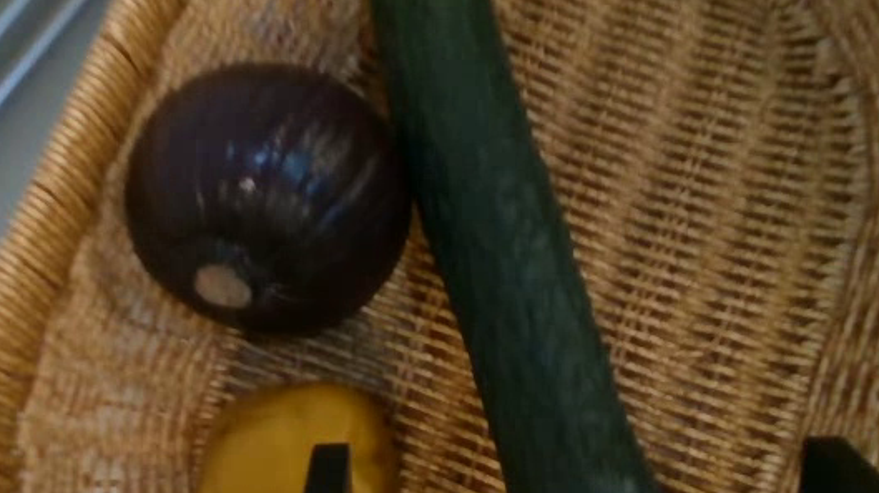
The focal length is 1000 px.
What is the distance between the camera and the cucumber (centimeters)? A rough figure will do. Number only.

26

Jaw opening for the red onion (centimeters)? A rough figure will do. Number only.

8

How far apart are the cucumber at column 515, row 283 and the yellow fruit at column 286, row 473 in real space, point to point (centimeters)? A rough figure will do. Number only.

8

